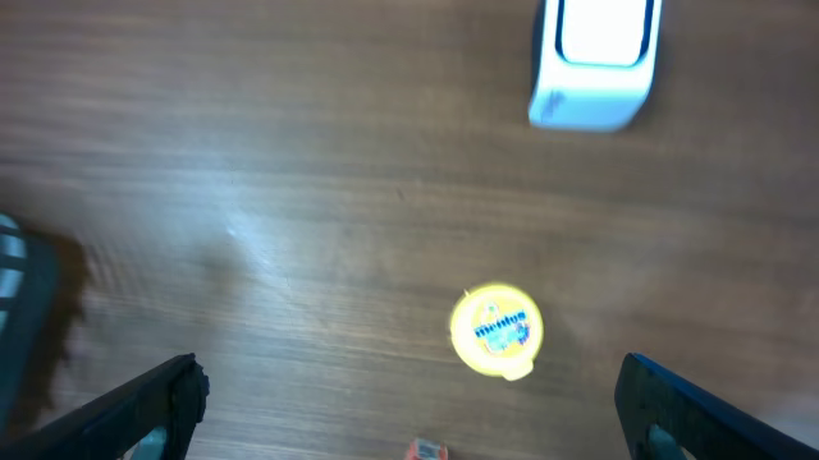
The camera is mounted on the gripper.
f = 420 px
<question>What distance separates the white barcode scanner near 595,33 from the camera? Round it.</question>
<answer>It's roughly 33 cm from the lens.</answer>
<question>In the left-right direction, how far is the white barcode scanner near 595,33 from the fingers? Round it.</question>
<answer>15 cm right, more or less.</answer>
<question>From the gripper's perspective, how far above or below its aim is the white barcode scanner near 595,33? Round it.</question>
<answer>Jog 7 cm up.</answer>
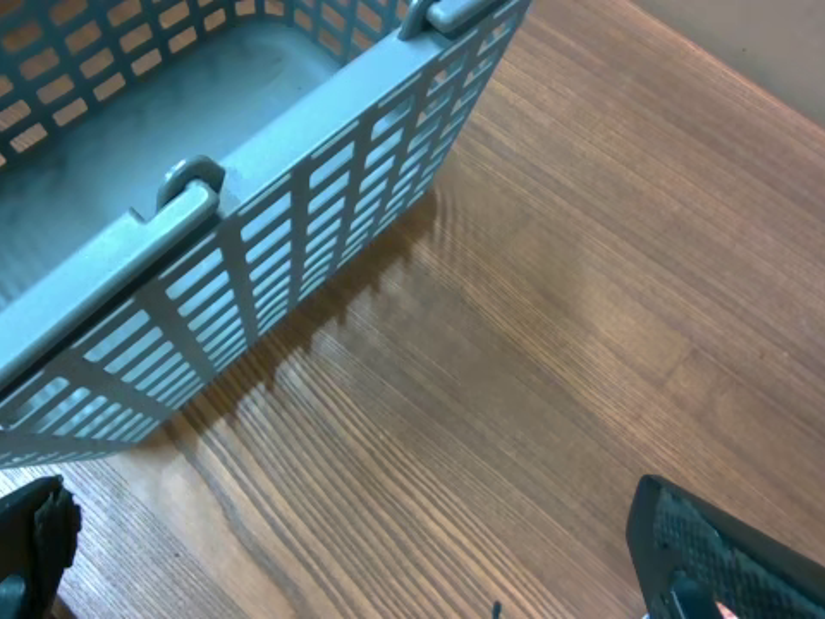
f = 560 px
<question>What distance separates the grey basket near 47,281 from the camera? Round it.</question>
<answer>It's roughly 14 cm from the lens.</answer>
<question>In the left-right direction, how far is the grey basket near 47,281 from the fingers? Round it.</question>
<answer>7 cm left, more or less.</answer>
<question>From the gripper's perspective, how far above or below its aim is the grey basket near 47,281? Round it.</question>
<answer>Jog 2 cm up.</answer>
